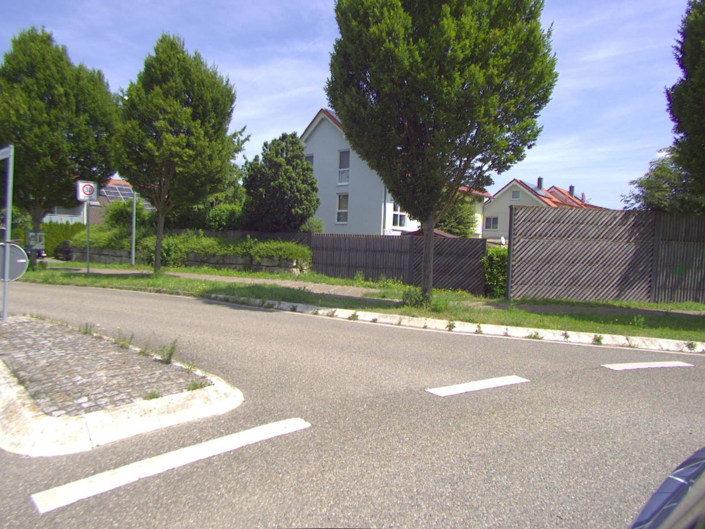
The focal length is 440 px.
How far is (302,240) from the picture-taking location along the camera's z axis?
20.7m

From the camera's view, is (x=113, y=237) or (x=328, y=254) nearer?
(x=328, y=254)

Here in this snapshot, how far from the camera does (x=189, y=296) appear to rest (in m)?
11.9

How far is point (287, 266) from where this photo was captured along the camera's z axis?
19332 millimetres

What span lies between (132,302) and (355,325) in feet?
18.8

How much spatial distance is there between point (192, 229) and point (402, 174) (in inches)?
662

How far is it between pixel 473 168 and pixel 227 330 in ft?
20.1

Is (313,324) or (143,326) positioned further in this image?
(313,324)

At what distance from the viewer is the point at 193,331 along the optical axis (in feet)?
23.8

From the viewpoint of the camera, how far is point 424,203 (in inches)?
396

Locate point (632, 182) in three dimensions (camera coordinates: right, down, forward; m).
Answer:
(9.58, -2.72, 15.51)

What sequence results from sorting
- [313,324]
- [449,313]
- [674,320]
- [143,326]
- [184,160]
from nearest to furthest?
[143,326] < [313,324] < [449,313] < [674,320] < [184,160]

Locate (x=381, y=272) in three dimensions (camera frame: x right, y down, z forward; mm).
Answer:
(1242, 328, 19173)

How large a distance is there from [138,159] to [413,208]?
386 inches

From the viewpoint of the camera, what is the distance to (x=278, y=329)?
25.5ft

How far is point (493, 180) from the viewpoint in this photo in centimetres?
1022

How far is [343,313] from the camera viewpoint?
31.3 ft

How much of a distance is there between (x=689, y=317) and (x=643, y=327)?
326 cm

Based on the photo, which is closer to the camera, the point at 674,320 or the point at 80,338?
the point at 80,338

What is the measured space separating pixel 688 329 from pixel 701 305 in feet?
21.0

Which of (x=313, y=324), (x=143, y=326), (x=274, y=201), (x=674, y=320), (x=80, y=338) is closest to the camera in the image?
(x=80, y=338)

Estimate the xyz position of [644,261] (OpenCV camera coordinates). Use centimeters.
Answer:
(940, -10, 1460)

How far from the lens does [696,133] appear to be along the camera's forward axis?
10699mm
